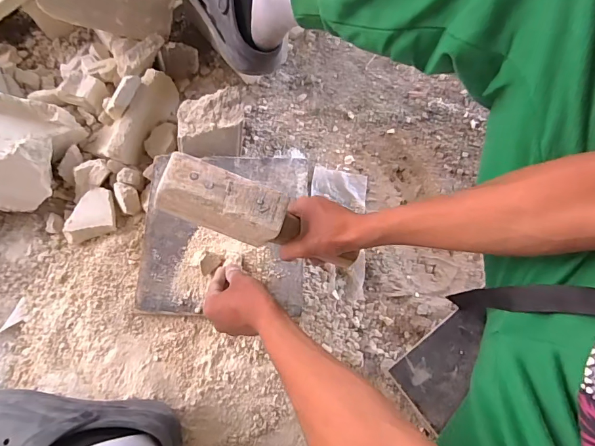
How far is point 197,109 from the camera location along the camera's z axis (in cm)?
63.8

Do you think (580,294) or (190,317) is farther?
(190,317)

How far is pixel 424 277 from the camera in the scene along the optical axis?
2.151 feet

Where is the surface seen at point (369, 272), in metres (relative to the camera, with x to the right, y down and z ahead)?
(0.118, 0.082, 0.644)

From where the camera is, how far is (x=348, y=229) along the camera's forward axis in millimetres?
447

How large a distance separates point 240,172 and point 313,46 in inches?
12.98

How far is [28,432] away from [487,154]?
0.588 m

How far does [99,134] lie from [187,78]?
0.186 metres

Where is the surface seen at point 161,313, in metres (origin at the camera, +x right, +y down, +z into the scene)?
(-0.195, 0.131, 0.570)

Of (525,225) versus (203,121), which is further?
(203,121)

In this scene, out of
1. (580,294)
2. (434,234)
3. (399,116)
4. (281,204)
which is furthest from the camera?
(399,116)

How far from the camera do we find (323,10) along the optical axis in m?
0.504

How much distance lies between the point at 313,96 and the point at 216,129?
0.218 m

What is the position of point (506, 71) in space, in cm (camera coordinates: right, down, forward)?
(20.7, -15.1, 38.6)

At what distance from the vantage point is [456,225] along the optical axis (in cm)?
38.1

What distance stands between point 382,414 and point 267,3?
1.756 ft

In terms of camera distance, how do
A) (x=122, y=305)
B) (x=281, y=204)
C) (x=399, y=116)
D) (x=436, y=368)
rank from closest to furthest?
(x=281, y=204), (x=436, y=368), (x=122, y=305), (x=399, y=116)

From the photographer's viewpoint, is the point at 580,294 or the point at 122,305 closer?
the point at 580,294

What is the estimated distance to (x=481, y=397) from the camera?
0.374 m

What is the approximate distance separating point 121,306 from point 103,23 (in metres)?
0.468

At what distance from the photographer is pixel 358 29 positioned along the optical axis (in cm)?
48.2

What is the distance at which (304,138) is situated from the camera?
72.4cm

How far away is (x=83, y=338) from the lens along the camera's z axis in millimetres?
550
